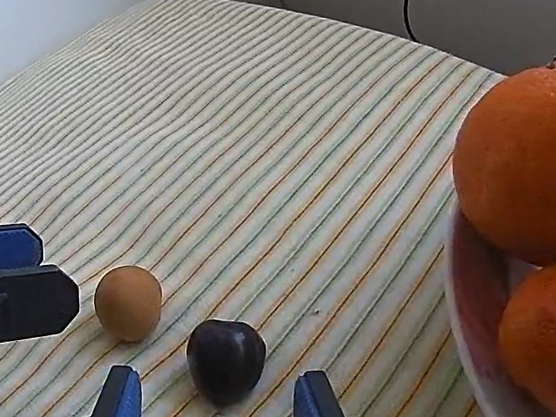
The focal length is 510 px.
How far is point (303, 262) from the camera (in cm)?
18.6
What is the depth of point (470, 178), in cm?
12.0
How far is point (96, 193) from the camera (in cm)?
24.0
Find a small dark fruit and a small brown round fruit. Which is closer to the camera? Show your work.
Small dark fruit: pixel (224, 353), depth ~ 14.9 cm
Small brown round fruit: pixel (128, 294), depth ~ 16.9 cm
Depths: 14.9 < 16.9
Closer to the camera: small dark fruit
